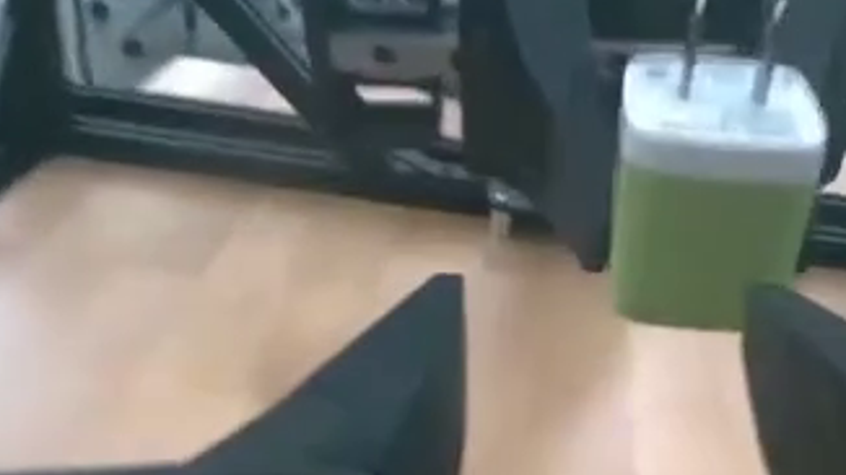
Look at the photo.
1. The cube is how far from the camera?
approx. 0.139 meters
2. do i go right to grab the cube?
yes
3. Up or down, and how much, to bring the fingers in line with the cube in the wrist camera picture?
up by 0.004 meters
